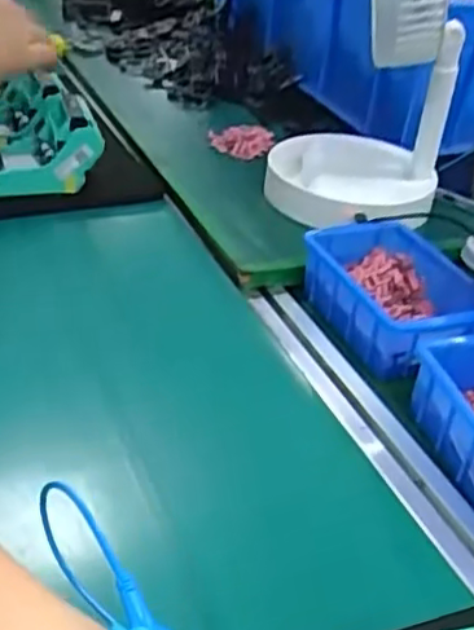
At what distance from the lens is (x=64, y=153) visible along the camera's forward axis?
706mm

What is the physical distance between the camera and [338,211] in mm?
679

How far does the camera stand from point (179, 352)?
82.0 centimetres

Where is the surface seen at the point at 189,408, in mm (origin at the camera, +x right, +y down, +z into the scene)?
(-53, 106, 845)

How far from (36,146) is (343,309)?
1.136ft

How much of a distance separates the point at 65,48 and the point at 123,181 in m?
0.37

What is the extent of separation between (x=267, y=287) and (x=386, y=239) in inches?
4.04

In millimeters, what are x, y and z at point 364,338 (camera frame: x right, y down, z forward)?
(90, 19, 553)

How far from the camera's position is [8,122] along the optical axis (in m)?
0.80

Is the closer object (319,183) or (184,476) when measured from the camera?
(319,183)

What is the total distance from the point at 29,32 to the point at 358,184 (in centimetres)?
30.7

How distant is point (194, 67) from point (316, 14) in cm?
14.7

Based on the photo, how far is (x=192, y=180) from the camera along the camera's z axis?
0.81 meters

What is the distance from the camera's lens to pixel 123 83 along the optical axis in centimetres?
98.3

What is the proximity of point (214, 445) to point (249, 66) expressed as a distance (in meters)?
0.44

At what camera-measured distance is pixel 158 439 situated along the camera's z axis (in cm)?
86.7

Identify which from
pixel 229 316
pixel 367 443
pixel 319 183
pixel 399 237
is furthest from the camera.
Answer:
pixel 229 316

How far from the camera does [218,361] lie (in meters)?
0.83

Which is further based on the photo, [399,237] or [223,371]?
[223,371]

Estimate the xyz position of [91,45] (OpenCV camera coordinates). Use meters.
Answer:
(-0.190, -0.335, 1.060)

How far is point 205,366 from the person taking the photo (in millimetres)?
828

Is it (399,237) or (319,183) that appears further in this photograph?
(319,183)

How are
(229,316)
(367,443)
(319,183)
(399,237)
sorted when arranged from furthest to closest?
(229,316), (319,183), (399,237), (367,443)
